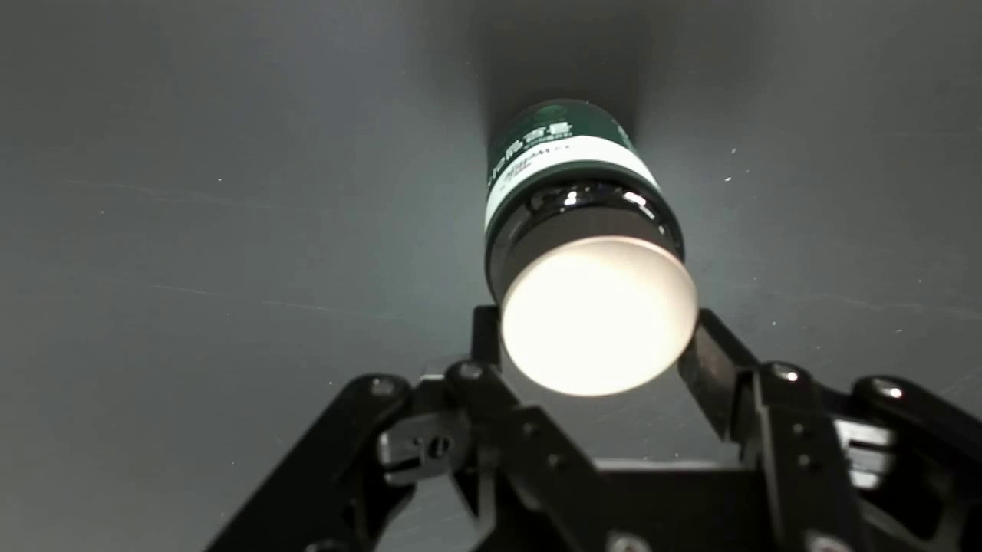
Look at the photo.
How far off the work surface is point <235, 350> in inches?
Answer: 0.0 in.
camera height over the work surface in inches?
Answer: 9.9 in.
